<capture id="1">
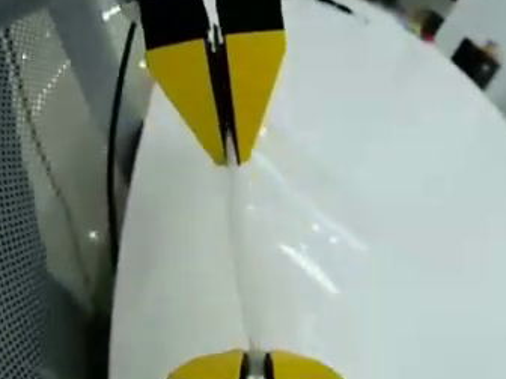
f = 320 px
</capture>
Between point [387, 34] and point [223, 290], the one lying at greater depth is point [387, 34].
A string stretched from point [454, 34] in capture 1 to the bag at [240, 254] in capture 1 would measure 283.9cm.
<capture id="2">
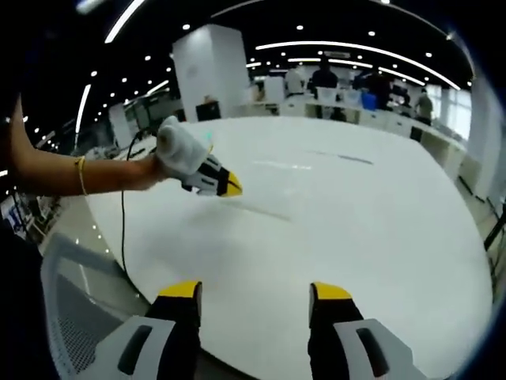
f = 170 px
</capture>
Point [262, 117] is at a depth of 111.8cm.
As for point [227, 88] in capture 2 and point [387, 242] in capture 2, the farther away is point [227, 88] in capture 2.
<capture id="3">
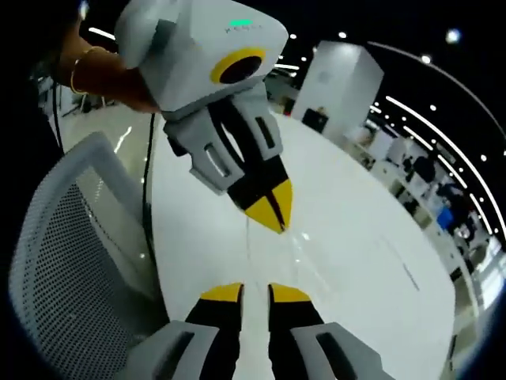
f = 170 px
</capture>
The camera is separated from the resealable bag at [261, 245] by 27.2cm.
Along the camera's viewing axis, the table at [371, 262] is 31.5cm out.
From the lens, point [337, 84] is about 177.0cm away.
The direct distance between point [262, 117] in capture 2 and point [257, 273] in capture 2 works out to 115.0cm.
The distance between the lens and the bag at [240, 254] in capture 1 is 21.9cm.
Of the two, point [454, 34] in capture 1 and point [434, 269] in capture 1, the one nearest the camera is point [434, 269] in capture 1.
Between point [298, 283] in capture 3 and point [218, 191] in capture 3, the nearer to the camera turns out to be point [218, 191] in capture 3.
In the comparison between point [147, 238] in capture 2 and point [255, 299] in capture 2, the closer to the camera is point [255, 299] in capture 2.
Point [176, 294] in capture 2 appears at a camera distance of 8.0cm.
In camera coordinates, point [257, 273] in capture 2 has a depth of 22.2cm.
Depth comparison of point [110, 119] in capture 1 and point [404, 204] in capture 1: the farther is point [404, 204] in capture 1.
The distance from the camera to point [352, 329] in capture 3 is 18.1cm.
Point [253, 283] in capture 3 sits 21.7cm from the camera.
